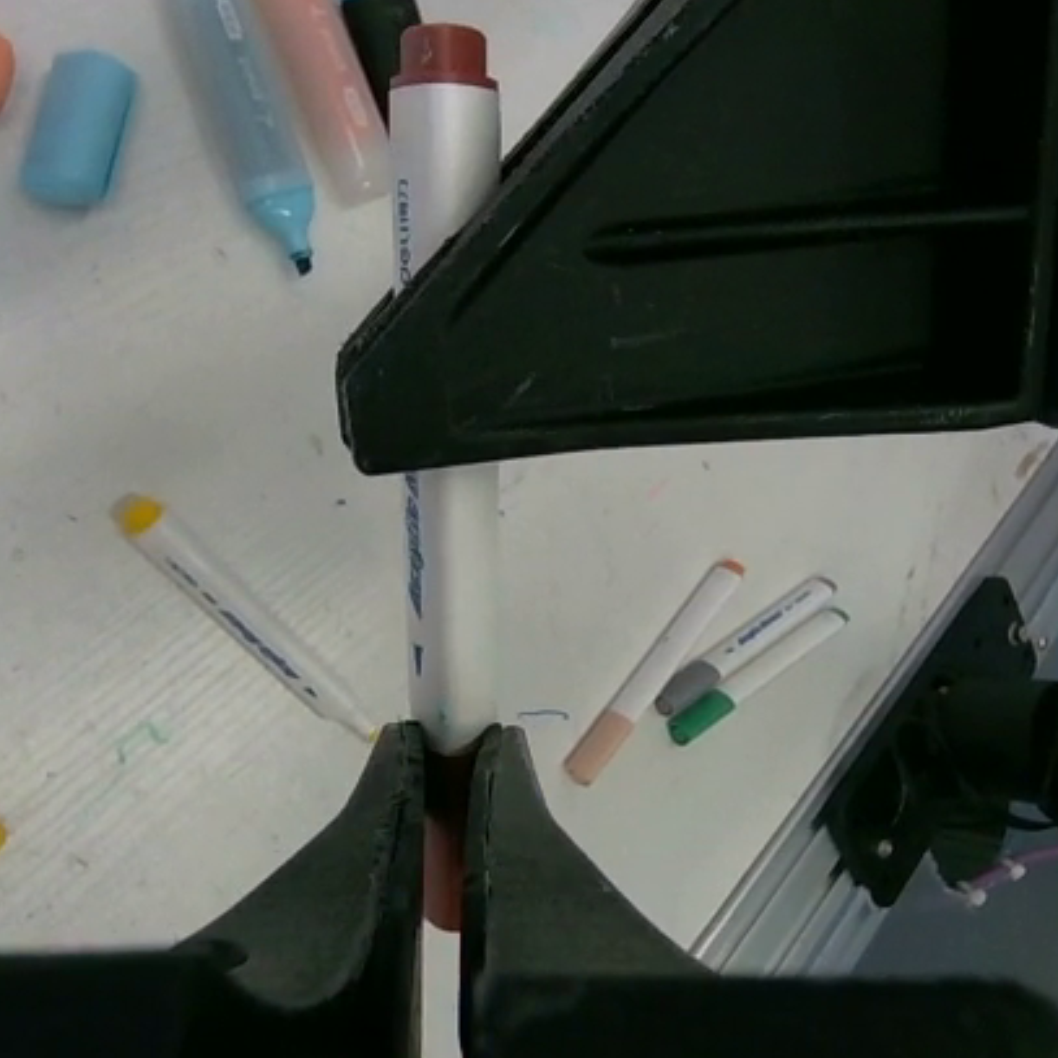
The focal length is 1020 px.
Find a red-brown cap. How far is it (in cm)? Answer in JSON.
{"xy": [438, 50], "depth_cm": 11.5}
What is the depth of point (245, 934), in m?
0.076
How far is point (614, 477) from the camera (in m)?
0.416
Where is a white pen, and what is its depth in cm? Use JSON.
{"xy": [154, 531], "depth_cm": 29.2}
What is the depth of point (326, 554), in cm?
33.5
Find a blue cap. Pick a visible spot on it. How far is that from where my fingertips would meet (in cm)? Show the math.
Where the fingertips would meet: pixel (474, 734), depth ≈ 14.8 cm
Blue cap: pixel (74, 154), depth ≈ 26.8 cm
Ahead = object depth − fingertip depth = 26.8 − 14.8 = 12.0 cm
Right of the fingertips ≈ -11.4 cm
Down from the fingertips ≈ -13.4 cm
Total distance = √(ahead² + right² + down²) = √(12.0² + (-11.4)² + (-13.4)²) = 21.3 cm
